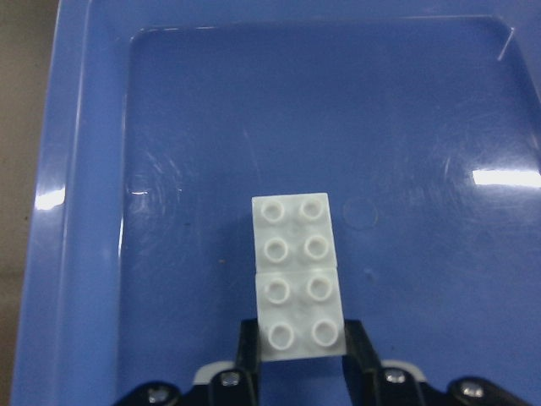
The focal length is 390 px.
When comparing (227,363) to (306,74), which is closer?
(227,363)

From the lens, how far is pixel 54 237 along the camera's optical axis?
0.146m

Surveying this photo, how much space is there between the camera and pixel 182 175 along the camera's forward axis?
188 millimetres

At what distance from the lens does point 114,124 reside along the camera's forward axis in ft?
0.627

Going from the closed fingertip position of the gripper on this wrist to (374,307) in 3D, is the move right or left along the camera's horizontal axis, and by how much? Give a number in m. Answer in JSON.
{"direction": "right", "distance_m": 0.033}

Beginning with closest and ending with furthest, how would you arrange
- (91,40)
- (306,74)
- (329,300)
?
(329,300), (91,40), (306,74)

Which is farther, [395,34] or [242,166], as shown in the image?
[395,34]

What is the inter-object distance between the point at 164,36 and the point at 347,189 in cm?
13.0

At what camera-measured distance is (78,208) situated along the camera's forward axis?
15.8 cm

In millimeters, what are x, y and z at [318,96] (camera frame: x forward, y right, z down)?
(205, 24, -55)

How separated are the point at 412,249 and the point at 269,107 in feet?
0.323

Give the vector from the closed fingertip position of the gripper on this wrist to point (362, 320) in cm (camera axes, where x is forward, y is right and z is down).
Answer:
(0.8, 2.7, -0.8)

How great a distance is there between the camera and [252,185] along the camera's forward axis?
0.187 m

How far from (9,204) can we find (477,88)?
9.48 inches

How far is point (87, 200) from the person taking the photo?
0.539ft

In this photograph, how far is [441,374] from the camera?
162 millimetres

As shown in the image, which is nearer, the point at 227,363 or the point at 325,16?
the point at 227,363

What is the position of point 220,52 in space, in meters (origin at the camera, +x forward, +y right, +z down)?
(0.213, -0.028, -0.082)

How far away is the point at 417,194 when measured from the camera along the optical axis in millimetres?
189

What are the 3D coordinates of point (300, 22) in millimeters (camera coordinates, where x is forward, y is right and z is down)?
(221, 16, -101)

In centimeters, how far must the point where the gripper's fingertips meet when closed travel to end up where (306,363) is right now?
0.8

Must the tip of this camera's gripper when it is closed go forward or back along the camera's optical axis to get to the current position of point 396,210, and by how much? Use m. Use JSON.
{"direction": "forward", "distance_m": 0.025}

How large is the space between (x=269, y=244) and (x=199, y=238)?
0.039m

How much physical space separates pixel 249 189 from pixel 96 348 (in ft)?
0.302

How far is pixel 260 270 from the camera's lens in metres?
0.154

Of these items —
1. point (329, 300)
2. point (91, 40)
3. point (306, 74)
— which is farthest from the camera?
point (306, 74)

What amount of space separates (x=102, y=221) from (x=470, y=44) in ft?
0.706
